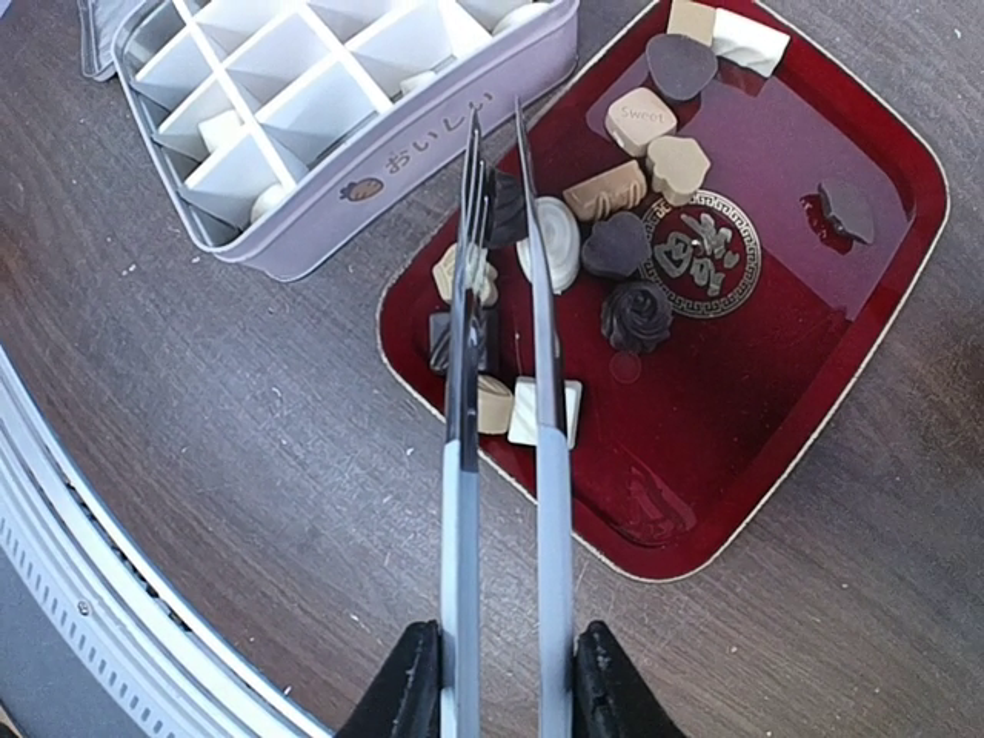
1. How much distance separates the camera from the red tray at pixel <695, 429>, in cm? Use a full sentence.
Looking through the camera, the red tray at pixel <695, 429> is about 20.1 cm away.
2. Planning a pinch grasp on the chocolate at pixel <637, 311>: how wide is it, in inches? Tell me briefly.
The chocolate at pixel <637, 311> measures 1.1 in across.
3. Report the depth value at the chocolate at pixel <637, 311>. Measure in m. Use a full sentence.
The chocolate at pixel <637, 311> lies at roughly 0.189 m from the camera.
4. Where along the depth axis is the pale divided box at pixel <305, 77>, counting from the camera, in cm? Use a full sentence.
The distance between the lens and the pale divided box at pixel <305, 77> is 17.6 cm.
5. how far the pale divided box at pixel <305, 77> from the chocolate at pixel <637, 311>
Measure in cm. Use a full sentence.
The actual distance between the pale divided box at pixel <305, 77> and the chocolate at pixel <637, 311> is close to 16.0 cm.
